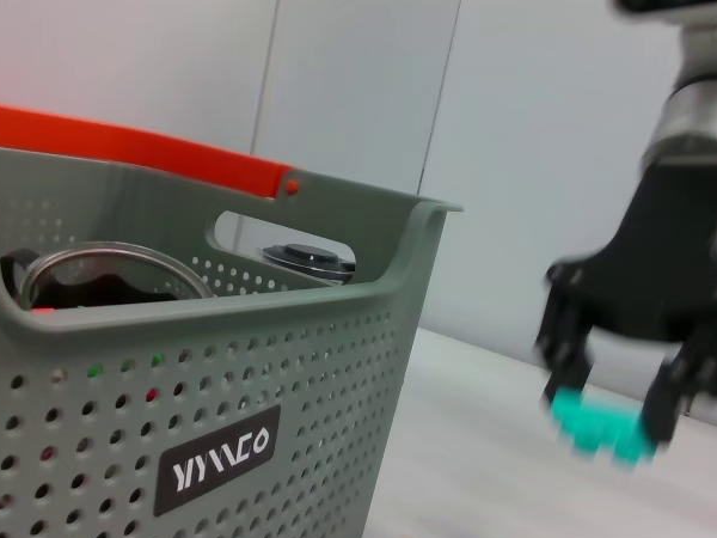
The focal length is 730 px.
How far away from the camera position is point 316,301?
0.252 meters

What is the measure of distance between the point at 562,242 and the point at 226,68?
500 millimetres

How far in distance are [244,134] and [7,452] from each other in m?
0.491

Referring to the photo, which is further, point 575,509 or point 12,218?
point 575,509

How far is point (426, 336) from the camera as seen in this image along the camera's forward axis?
93.5 cm

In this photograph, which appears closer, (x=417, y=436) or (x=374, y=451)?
(x=374, y=451)

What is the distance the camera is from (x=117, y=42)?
0.497 meters

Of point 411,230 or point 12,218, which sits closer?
point 411,230

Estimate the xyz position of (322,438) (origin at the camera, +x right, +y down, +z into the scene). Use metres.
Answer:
(-0.015, 0.070, 0.302)

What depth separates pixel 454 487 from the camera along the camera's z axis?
51.2 centimetres

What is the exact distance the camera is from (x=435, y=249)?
36.1 centimetres

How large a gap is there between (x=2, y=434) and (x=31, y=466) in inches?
0.54

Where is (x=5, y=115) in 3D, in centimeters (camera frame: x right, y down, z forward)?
(-20.0, -8.7, 41.7)

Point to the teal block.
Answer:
(596,425)

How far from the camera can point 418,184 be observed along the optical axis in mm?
998

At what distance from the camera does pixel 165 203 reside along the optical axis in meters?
0.484

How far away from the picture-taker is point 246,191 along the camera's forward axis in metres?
0.464

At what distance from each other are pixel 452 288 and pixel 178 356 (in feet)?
2.594
